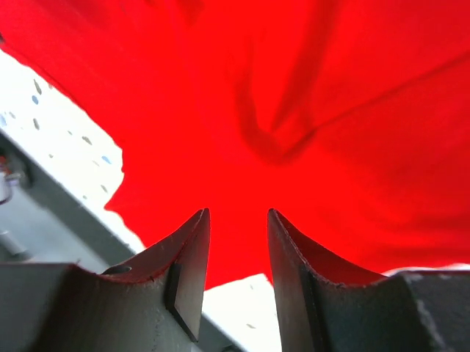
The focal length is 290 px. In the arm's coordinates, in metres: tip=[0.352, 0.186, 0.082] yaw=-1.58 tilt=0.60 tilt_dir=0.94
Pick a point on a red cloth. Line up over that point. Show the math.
Red cloth: at (320, 110)
Spot straight below the gripper: (283, 166)
Gap right in the image: about 0.021 m
Gap up in the image: about 0.042 m
Image right, in the arm's axes = (cos(yaw), sin(yaw)) = (cos(-1.58), sin(-1.58)) = (-0.009, -1.000)
Image up, in the arm's axes = (-sin(yaw), cos(yaw)) = (1.000, -0.009)
Move = gap right * image right + gap up * image up = 0.021 * (-0.009, -1.000) + 0.042 * (1.000, -0.009) = (0.042, -0.021) m
Goal = tip + move = (0.352, 0.186) + (0.042, -0.021) = (0.394, 0.165) m
Length of the move = sqrt(0.042^2 + (-0.021)^2) = 0.047 m
Lined up to begin with (within 0.02 m)? 0.047 >= 0.02, so no
